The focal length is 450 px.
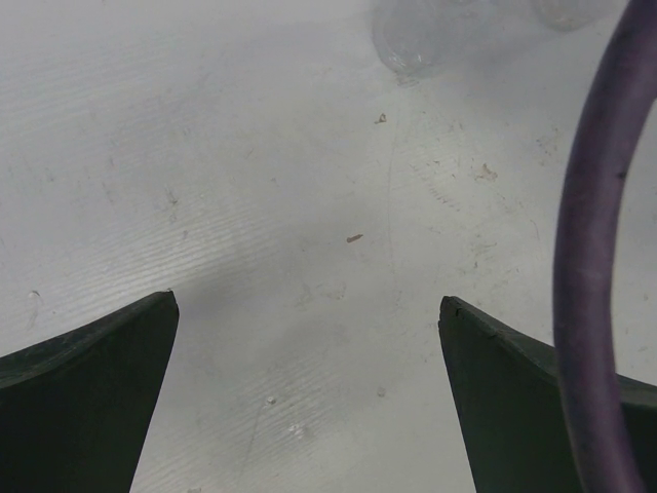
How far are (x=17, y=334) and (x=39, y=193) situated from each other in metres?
0.083

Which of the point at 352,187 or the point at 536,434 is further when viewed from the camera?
the point at 352,187

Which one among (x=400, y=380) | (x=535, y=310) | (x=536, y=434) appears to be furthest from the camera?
(x=535, y=310)

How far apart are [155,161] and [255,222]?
74mm

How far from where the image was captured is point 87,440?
0.095 metres

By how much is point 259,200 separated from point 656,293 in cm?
35.8

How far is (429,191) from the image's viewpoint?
1.107ft

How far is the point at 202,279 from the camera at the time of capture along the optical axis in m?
0.283

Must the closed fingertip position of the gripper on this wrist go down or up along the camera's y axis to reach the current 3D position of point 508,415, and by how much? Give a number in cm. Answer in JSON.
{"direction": "down", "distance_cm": 1.7}

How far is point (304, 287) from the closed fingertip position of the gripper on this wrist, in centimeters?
15.4

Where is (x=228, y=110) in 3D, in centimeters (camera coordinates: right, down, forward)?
(-6.8, -9.2, 29.9)

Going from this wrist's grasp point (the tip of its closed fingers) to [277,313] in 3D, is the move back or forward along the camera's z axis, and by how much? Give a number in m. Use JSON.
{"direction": "forward", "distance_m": 0.146}

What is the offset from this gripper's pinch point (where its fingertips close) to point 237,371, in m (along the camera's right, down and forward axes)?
(-0.051, 0.061, 0.135)

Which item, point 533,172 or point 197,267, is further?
point 533,172

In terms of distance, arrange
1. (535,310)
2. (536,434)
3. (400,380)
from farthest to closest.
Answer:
(535,310) → (400,380) → (536,434)

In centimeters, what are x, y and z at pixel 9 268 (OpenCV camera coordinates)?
(-18.5, 1.3, 25.2)

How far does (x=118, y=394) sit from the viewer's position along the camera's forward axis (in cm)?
10.8

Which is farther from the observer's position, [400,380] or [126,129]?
[400,380]

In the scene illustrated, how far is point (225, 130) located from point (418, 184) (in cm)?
14.5

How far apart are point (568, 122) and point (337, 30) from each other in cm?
21.4

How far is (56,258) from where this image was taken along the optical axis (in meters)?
0.260

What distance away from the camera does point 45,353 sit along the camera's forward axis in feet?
0.300

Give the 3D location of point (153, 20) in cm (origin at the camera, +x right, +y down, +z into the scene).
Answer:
(-11.5, -14.9, 29.0)

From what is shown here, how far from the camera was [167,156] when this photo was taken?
284 mm

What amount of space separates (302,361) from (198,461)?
89 mm

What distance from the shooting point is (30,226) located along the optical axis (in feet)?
0.844

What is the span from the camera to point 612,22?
16.09 inches
